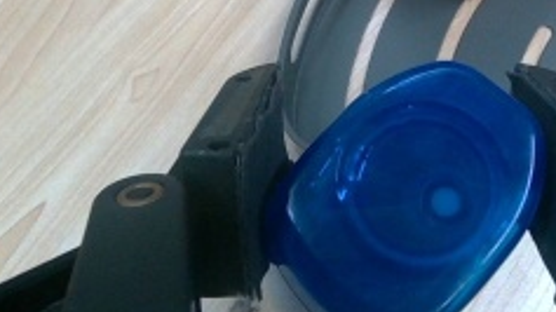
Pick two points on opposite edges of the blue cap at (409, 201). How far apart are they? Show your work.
Physical size ≈ 3.4 cm
Edges: (331, 127), (489, 277)
Size in pixels = √((489 - 331)² + (277 - 127)²) = 218 px
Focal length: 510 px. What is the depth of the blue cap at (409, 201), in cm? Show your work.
Depth = focal length × physical size / size in pixels = 510 × 3.4 / 218 = 8.0 cm
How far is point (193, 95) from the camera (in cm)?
26.1
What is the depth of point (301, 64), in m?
0.261
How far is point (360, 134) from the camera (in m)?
0.085
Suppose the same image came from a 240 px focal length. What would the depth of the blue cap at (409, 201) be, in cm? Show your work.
Depth = focal length × physical size / size in pixels = 240 × 3.4 / 218 = 3.7 cm
